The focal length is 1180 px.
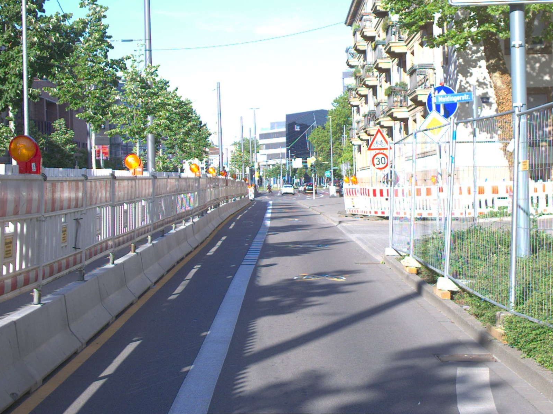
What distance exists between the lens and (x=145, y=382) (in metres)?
9.10

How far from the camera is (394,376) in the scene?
30.8 feet

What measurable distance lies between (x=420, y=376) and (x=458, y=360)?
1.05 meters

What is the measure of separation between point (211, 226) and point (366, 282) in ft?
40.5

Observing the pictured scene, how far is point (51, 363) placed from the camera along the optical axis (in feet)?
30.0

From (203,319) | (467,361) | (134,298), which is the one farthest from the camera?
(134,298)

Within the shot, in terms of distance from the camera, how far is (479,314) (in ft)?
40.2

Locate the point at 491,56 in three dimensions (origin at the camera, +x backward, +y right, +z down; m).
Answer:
(-40.78, 7.41, -5.18)

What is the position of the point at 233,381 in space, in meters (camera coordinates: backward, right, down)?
(-9.07, -0.33, 1.33)

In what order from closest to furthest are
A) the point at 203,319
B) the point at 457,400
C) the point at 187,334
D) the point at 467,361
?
1. the point at 457,400
2. the point at 467,361
3. the point at 187,334
4. the point at 203,319

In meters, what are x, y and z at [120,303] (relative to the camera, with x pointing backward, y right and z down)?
(-13.09, -1.72, 1.06)

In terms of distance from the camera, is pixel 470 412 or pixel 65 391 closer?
pixel 470 412

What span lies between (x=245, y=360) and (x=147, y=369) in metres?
0.94

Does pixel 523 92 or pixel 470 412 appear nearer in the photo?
pixel 470 412

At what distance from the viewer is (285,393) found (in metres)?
8.58

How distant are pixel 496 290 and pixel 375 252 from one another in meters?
12.1

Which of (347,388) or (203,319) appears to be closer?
(347,388)

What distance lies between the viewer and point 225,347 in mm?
10985

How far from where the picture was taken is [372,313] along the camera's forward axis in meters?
13.6

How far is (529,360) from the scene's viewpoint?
9.36 m

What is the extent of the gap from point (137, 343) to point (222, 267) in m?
9.09

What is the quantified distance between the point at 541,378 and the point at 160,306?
6494 mm

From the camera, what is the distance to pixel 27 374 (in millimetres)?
8393
